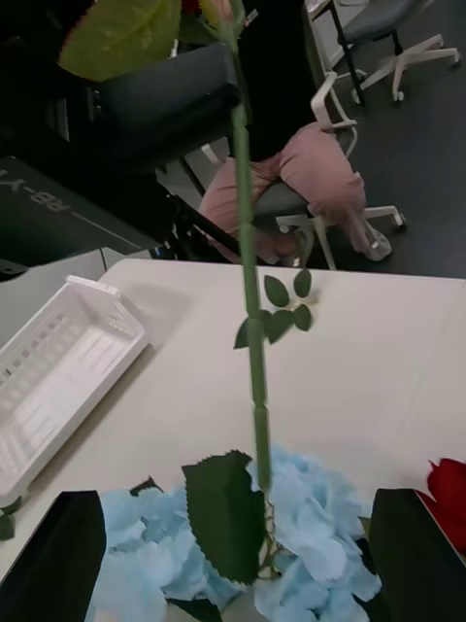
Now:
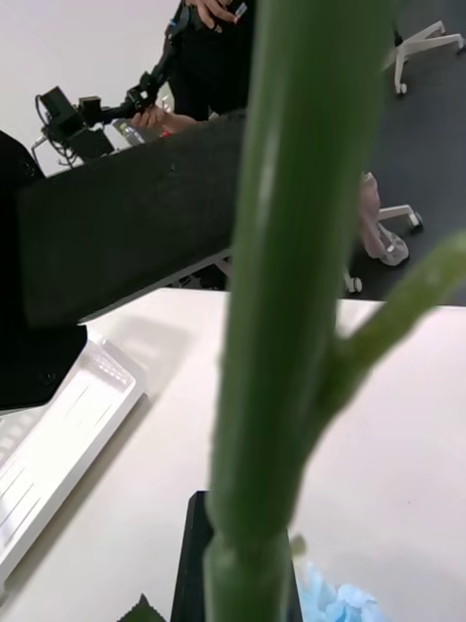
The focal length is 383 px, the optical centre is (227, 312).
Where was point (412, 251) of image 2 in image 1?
[395, 248]
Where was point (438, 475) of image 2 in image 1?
[373, 388]
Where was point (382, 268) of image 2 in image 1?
[365, 262]
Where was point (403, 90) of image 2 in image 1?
[400, 98]
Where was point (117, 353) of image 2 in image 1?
[131, 306]
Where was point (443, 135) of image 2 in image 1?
[432, 143]
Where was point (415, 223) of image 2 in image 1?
[399, 223]
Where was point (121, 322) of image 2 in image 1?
[128, 288]
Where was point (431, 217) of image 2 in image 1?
[415, 216]
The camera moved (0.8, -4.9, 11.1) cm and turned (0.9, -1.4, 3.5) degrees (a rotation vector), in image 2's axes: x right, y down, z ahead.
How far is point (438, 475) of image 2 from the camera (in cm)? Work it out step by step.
Same point in image 1: (373, 388)
Lens distortion: small
Corrected for the turn = (373, 388) rotated by (-0.9, 1.4, -3.5) degrees = (389, 386)
Disparity in y = 386 - 475 = -89 px
Pixels from centre = 386 - 312 = 74 px
Depth = (focal length * move down - pixels from centre * move ahead) / disparity = (383 * (-4.9) - 74 * 11.1) / (-89) = (-1876.7 - 821.4) / (-89) = -2698.1 / (-89) = 30.3 cm
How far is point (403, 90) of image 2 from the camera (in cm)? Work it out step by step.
Same point in image 1: (400, 98)
Lens distortion: small
Corrected for the turn = (400, 98) rotated by (-0.9, 1.4, -3.5) degrees = (396, 93)
Disparity in x = 396 - 403 = -7 px, too small to triangulate
Estimated depth: about 226.7 cm
